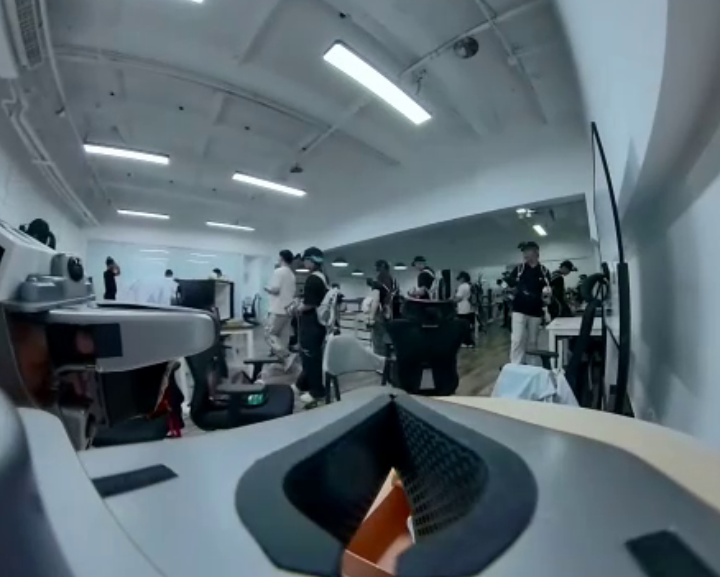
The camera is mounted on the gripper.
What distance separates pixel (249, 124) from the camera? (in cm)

Approximately 311.6 cm.

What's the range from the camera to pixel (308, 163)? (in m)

Approximately 4.268 m.

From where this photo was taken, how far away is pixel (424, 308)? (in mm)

Approximately 1431 mm.

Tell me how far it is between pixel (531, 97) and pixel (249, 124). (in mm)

Approximately 3755 mm.

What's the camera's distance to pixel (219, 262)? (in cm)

Approximately 598.6 cm.

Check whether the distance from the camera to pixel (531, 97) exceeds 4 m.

Nope.

